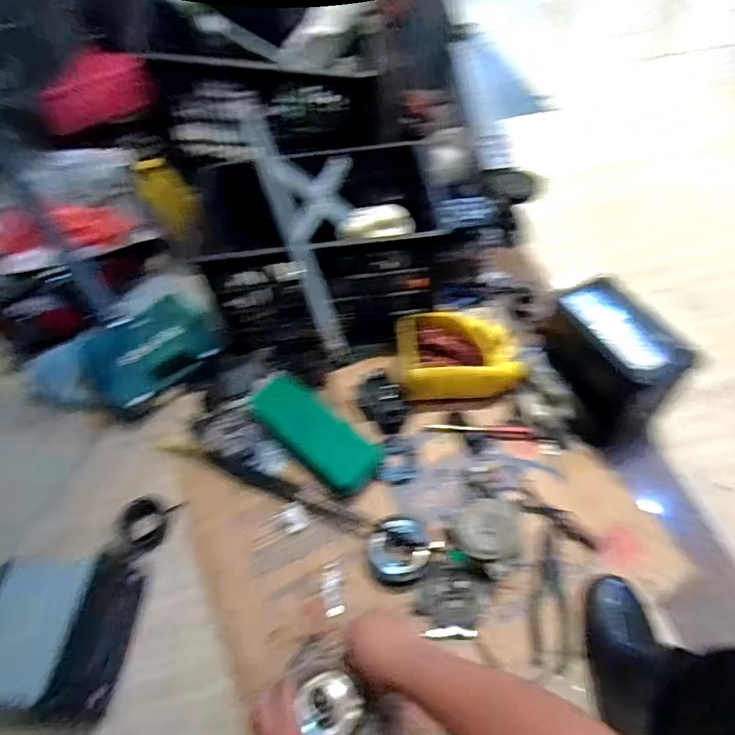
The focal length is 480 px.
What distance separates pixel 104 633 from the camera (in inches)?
26.54

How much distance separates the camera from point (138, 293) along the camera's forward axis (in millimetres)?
1263

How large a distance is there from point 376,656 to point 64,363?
0.872 meters

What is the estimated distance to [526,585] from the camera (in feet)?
2.391

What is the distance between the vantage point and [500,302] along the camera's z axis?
114.4cm

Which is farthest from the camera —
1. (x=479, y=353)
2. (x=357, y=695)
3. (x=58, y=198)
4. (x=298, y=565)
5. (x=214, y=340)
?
(x=58, y=198)

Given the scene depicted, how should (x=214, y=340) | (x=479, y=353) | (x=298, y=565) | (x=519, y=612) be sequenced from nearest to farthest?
(x=519, y=612)
(x=298, y=565)
(x=479, y=353)
(x=214, y=340)

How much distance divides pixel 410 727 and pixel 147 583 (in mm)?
453

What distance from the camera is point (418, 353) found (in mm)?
922

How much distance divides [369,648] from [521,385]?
58.4 centimetres

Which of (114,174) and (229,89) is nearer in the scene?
(229,89)

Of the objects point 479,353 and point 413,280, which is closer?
point 479,353

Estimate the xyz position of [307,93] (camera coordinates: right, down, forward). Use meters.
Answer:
(-0.134, -0.611, 1.073)

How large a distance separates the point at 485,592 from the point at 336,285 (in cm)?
64.5

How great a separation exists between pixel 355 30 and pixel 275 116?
0.951 ft

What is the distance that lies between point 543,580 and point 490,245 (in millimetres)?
738

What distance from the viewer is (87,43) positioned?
4.417 feet

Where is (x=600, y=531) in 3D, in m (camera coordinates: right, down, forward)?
(0.387, 0.272, 0.785)

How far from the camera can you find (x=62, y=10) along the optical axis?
1282mm

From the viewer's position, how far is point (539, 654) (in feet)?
2.222

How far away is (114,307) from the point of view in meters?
1.161

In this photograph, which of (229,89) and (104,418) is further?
(229,89)

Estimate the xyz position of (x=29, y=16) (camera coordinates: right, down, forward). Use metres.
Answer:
(-0.866, -0.897, 1.239)
